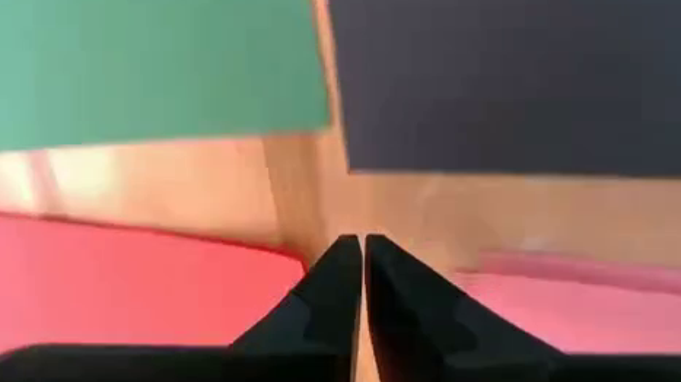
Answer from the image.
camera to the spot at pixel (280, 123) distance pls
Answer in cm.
12.2 centimeters
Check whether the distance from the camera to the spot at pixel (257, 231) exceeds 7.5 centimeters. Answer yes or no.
yes
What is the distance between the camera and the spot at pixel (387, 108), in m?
0.110 meters
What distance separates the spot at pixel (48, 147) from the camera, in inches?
6.5 inches
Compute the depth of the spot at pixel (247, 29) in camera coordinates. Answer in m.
0.116 meters
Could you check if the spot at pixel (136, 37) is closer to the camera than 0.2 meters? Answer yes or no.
yes
